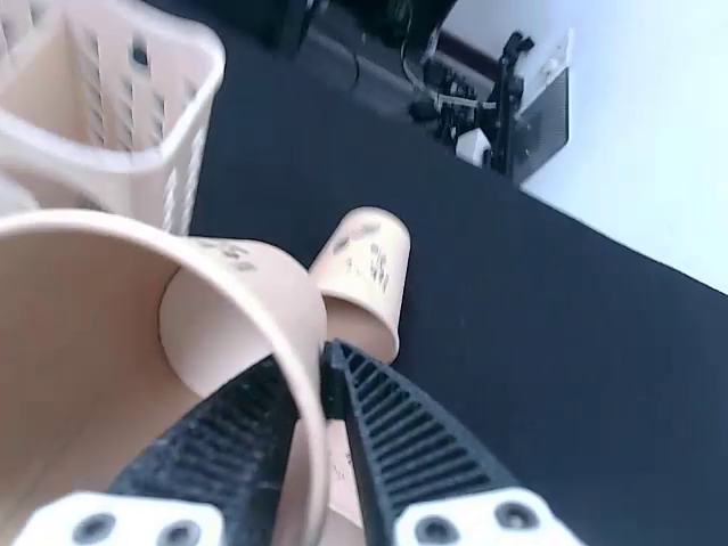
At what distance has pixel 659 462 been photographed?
0.39 meters

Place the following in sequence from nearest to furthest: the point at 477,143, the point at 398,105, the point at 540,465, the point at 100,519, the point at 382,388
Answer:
the point at 100,519, the point at 382,388, the point at 540,465, the point at 477,143, the point at 398,105

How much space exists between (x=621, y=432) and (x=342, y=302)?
0.24 m

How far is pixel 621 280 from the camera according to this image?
1.511 ft

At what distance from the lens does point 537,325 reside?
0.41m

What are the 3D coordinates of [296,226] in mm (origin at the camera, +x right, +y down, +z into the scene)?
(-48, -33, 369)

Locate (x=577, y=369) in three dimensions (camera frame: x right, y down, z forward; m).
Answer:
(0.163, 0.074, 0.402)

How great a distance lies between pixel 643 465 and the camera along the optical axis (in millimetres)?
386

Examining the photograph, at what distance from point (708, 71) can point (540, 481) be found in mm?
738

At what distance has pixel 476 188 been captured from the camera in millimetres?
447

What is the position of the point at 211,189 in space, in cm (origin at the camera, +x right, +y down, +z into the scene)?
(-10.6, -5.8, 35.6)

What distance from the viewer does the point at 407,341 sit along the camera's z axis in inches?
14.20

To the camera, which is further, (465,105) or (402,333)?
(465,105)

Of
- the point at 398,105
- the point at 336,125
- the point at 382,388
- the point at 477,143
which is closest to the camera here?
the point at 382,388

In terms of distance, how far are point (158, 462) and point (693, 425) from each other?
1.492 feet

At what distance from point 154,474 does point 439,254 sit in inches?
13.16

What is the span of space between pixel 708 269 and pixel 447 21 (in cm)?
116.4

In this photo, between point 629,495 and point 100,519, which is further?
point 629,495

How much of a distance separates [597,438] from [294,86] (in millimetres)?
358

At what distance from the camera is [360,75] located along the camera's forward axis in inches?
56.47

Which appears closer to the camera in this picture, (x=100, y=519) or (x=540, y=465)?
(x=100, y=519)

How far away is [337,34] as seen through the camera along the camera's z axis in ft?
4.82

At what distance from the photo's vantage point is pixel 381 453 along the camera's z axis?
0.303 ft
